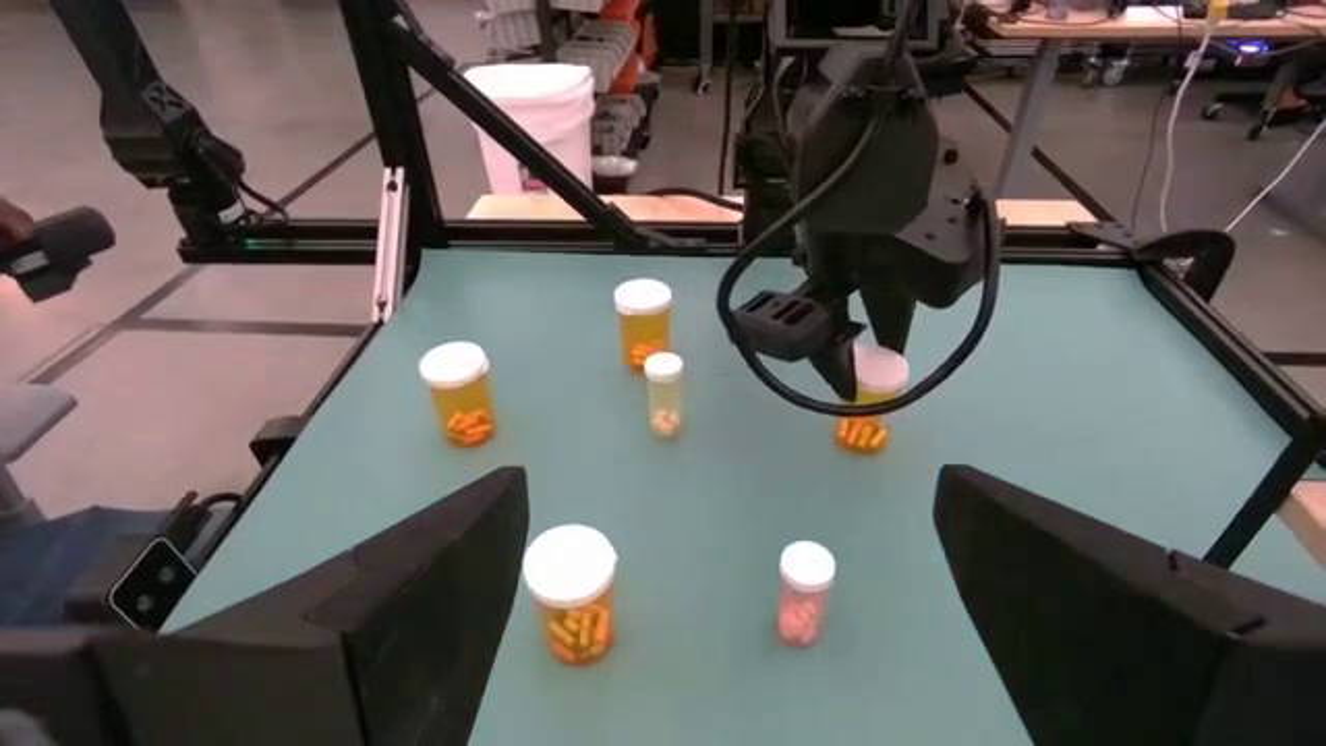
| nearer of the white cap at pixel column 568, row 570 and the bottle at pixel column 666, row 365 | white cap |
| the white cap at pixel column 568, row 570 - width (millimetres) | 43 |
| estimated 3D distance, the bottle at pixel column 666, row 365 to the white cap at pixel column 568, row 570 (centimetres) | 18.0 |
